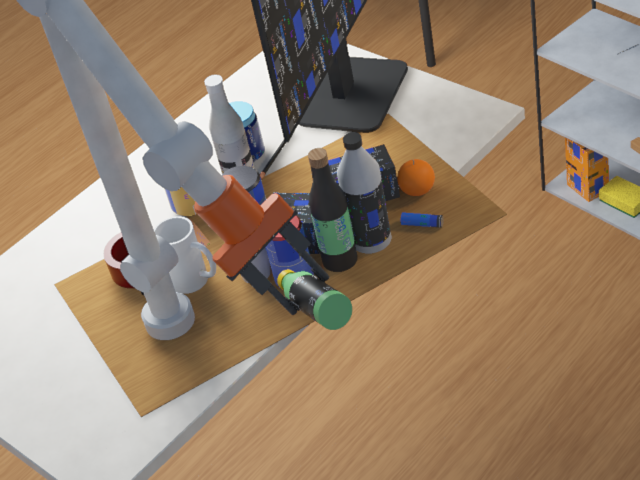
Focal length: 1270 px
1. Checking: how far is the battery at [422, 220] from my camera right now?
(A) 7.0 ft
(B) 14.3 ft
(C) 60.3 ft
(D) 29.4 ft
A
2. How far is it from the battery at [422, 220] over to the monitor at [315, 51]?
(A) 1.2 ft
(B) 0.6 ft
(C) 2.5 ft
A
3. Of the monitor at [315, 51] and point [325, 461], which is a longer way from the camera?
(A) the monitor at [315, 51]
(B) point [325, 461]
B
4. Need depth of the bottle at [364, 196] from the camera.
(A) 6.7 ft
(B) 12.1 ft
A
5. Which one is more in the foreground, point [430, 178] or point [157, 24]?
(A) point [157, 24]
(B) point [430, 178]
B
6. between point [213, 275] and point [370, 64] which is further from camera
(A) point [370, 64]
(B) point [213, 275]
A
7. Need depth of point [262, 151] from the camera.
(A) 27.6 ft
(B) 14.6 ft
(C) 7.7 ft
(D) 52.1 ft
C
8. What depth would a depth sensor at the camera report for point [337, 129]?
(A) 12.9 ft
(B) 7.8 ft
B
